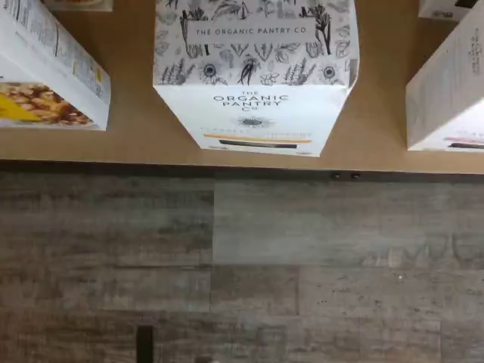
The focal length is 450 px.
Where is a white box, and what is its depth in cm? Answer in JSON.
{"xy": [255, 76], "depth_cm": 27.2}
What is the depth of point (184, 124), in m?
0.363
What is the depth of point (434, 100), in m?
0.366
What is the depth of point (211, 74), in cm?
27.4
